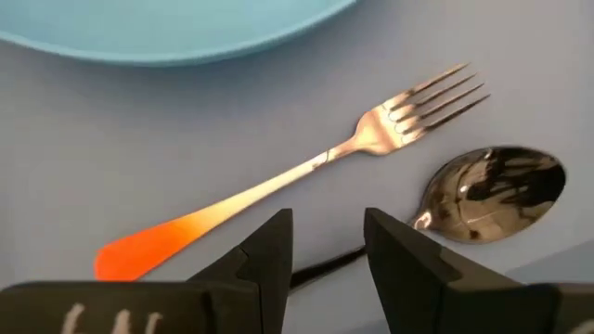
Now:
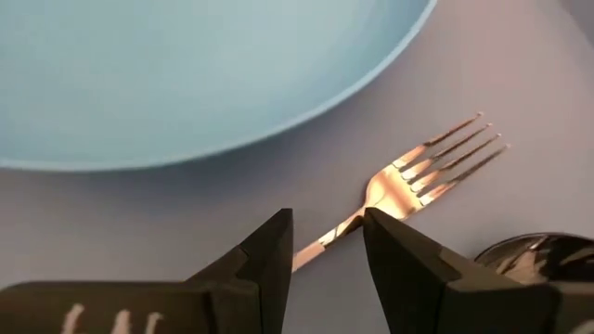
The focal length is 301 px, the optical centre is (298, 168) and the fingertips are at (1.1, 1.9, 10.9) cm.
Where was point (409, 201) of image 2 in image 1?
[393, 140]
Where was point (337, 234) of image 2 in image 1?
[328, 158]
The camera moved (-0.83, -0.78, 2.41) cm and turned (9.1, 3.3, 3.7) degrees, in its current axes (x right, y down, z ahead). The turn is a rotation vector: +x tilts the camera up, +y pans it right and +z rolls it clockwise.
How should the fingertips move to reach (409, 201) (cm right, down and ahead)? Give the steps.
Same point in image 1: (393, 140)
Lens distortion: small
Corrected for the turn = (393, 140) rotated by (-9.1, -3.3, -3.7) degrees = (374, 183)
Disparity in x = 374 - 409 = -35 px
Pixels from centre = 374 - 298 = 76 px
Depth = (focal length * move right - pixels from centre * move ahead) / disparity = (301 * (-0.83) - 76 * 2.41) / (-35) = (-249.83 - 183.16) / (-35) = -432.99 / (-35) = 12.4 cm
Right of the camera = (x - centre x) * depth / focal length = (409 - 298) * 12.4 / 301 = 4.6 cm
Down from the camera = (y - centre y) * depth / focal length = (201 - 168) * 12.4 / 301 = 1.4 cm
From the fingertips = (right, down, depth) - fingertips = (4.6, 1.4, 12.4) - (1.1, 1.9, 10.9) = (3.5, -0.5, 1.5) cm
Between the fingers? no
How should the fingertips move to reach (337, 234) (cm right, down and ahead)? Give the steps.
Same point in image 1: (328, 158)
Lens distortion: small
Corrected for the turn = (328, 158) rotated by (-9.1, -3.3, -3.7) degrees = (312, 205)
Disparity in y = 205 - 234 = -29 px
Pixels from centre = 205 - 168 = 37 px
Depth = (focal length * move down - pixels from centre * move ahead) / disparity = (301 * (-0.78) - 37 * 2.41) / (-29) = (-234.78 - 89.17) / (-29) = -323.95 / (-29) = 11.2 cm
Right of the camera = (x - centre x) * depth / focal length = (337 - 298) * 11.2 / 301 = 1.5 cm
Down from the camera = (y - centre y) * depth / focal length = (234 - 168) * 11.2 / 301 = 2.5 cm
From the fingertips = (right, down, depth) - fingertips = (1.5, 2.5, 11.2) - (1.1, 1.9, 10.9) = (0.4, 0.6, 0.3) cm
Between the fingers? yes
